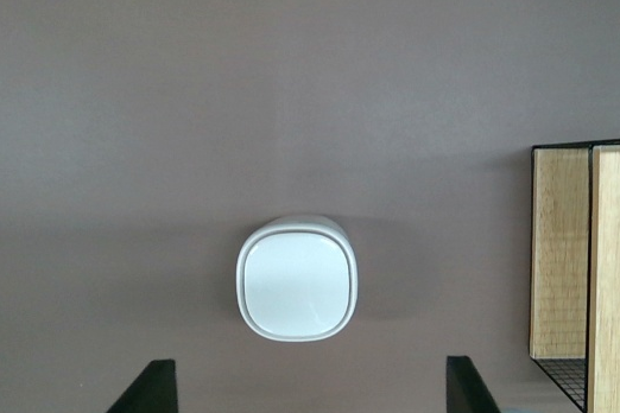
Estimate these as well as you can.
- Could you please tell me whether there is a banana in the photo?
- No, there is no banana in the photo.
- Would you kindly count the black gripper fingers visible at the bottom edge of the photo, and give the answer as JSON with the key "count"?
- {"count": 2}
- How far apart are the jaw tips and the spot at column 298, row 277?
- Approx. 345mm
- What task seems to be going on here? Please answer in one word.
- Grasping
